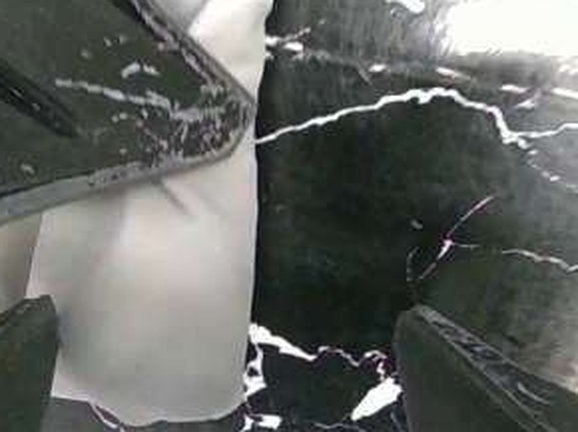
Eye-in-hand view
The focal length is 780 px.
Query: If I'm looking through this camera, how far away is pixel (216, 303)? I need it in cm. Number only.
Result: 15.9
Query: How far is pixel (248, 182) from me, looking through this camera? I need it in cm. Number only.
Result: 15.9
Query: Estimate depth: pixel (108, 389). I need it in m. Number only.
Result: 0.163
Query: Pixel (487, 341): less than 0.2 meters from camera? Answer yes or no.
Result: Yes
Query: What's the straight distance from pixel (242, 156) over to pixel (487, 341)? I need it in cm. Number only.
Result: 6.2
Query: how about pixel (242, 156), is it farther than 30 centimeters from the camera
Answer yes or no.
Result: No
